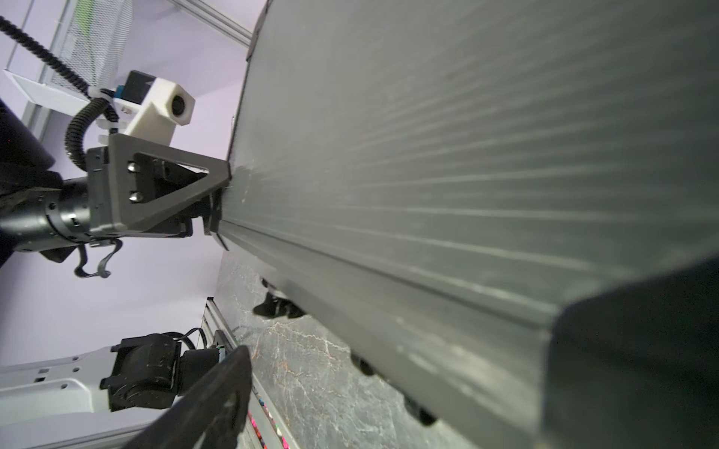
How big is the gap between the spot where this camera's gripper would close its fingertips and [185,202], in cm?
17.0

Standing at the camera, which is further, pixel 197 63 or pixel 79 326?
pixel 197 63

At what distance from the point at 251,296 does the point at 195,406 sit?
14.73 inches

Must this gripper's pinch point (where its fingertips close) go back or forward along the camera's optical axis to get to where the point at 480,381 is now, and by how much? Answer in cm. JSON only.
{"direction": "back", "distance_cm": 4.8}

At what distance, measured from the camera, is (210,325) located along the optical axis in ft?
1.95

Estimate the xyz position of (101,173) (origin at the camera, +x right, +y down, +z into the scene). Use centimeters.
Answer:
(-17.7, -2.8, 17.0)

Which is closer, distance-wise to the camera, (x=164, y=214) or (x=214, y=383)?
(x=214, y=383)

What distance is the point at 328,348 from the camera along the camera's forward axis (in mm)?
221

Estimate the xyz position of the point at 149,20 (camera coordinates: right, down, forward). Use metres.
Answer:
(-0.544, -0.474, 0.643)

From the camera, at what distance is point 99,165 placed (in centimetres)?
17.2

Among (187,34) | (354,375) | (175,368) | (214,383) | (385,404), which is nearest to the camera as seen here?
(214,383)

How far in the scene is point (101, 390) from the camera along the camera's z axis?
0.32 m

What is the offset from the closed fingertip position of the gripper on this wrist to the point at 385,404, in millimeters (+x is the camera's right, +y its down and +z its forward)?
(15, 62, 67)

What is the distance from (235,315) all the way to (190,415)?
1.471 feet

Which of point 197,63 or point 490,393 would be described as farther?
point 197,63

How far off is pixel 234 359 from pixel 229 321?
0.47 m

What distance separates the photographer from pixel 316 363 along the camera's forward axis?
0.23m

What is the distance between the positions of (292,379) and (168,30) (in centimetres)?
86.1

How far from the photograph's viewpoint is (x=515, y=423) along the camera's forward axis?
0.04m

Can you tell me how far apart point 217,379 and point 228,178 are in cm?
15.4

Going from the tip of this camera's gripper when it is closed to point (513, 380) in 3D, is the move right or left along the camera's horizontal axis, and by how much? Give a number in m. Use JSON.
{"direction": "right", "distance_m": 0.027}

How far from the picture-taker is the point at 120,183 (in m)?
0.17

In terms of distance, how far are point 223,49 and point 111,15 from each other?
258 millimetres

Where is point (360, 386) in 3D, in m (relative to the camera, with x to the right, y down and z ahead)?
(-0.001, 0.115, 0.183)

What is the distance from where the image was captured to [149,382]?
346mm

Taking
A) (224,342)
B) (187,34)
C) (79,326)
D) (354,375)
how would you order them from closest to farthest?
1. (354,375)
2. (224,342)
3. (79,326)
4. (187,34)

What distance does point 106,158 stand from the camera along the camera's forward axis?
0.17m
